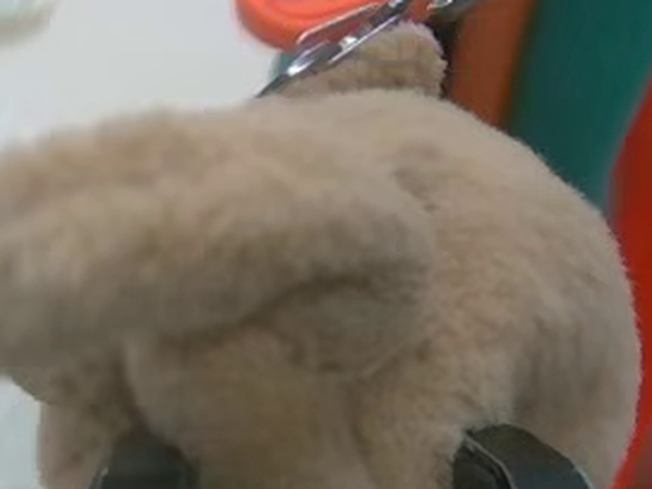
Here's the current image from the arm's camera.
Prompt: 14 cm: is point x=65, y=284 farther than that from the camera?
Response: no

